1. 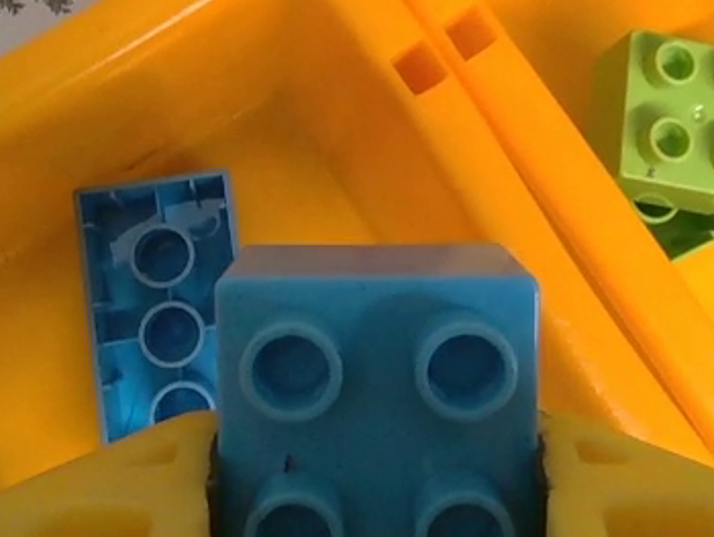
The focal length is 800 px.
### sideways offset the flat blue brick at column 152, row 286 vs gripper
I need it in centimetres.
left 4.3

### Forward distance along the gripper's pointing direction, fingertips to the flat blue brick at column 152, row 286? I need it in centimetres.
6.0

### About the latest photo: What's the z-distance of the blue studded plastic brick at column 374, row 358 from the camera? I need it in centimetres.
7.3

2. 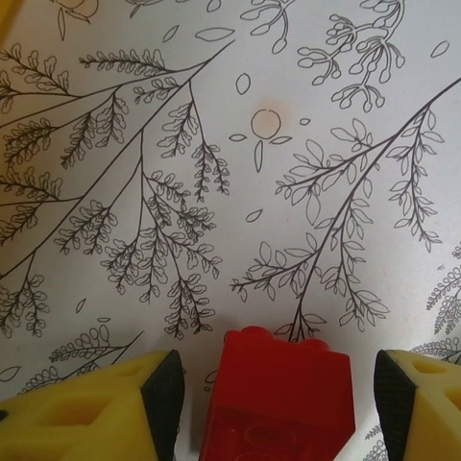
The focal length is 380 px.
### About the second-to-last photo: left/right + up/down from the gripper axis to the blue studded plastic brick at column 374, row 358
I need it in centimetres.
left 0.0, then up 2.4

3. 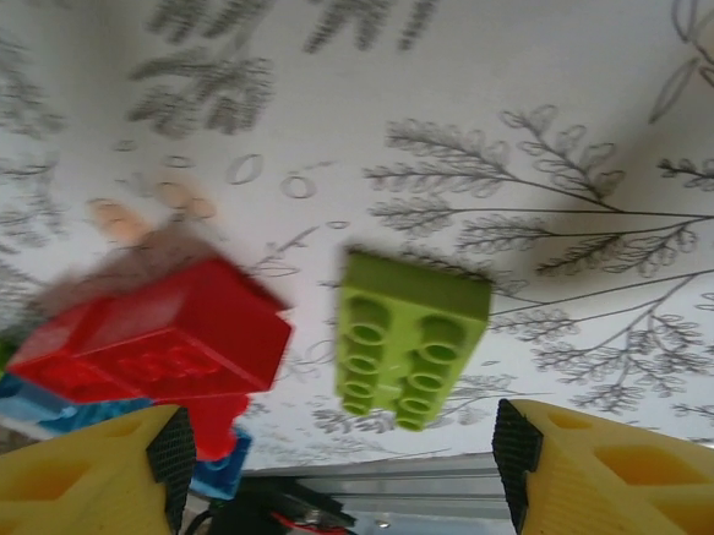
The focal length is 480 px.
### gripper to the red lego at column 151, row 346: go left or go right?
left

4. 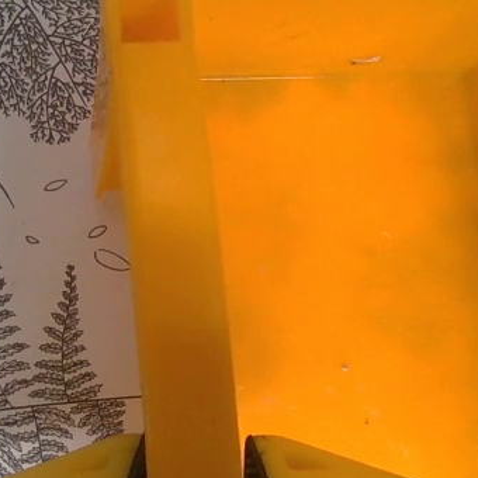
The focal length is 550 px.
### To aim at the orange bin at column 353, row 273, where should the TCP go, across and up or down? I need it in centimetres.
right 4.2, then up 0.5

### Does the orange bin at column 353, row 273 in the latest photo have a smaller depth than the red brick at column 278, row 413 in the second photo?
No

